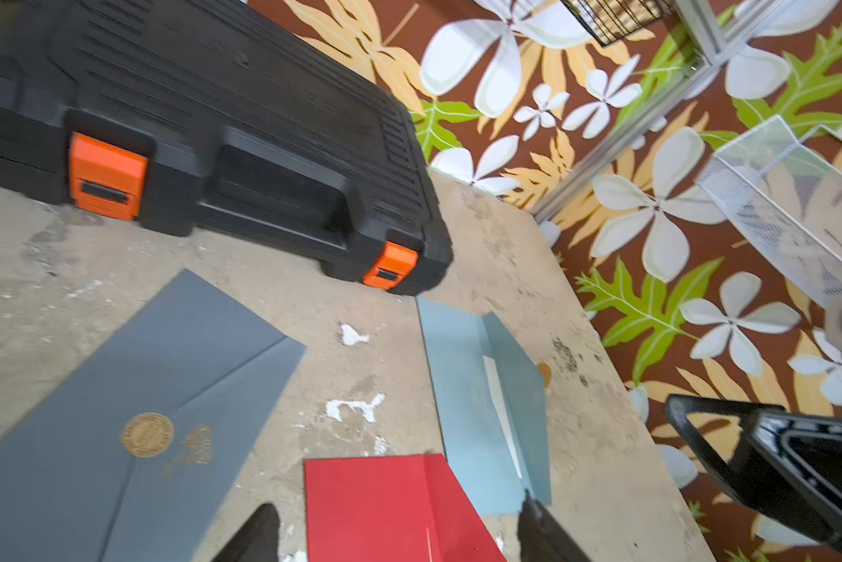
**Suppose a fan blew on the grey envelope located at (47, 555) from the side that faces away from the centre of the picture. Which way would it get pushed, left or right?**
right

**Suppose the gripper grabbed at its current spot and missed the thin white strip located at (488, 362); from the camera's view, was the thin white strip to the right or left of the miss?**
right

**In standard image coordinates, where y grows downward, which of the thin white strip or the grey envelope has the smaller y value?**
the thin white strip

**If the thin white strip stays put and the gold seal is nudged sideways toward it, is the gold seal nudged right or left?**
right

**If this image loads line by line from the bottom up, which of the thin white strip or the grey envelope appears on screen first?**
the grey envelope

